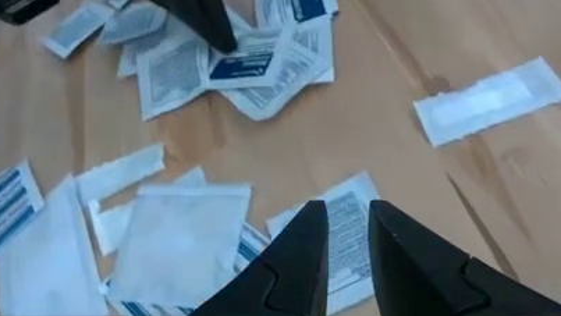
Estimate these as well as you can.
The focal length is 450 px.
I'm trying to figure out if pixel column 144, row 113 or pixel column 550, row 63 is closer to the camera. Which? -> pixel column 550, row 63
How far into the scene is pixel column 52, row 215, counting from the camera (cm)? Leave out the unit. -> 25.5
camera to pixel column 284, row 272 distance pls
In cm, please. Leave out the unit. -> 7.1
What's the depth to pixel column 138, row 125 (cm)? Leave out the unit. -> 26.8
Let me know the depth of pixel column 2, row 135. In cm, please. Leave out the unit. -> 31.3
What depth does the camera see pixel column 529, row 41 at (cm)? Leave out the unit. -> 20.0
Distance between pixel column 52, row 215 and pixel column 284, row 272 please
In cm, please. Leave out the unit. -> 22.2
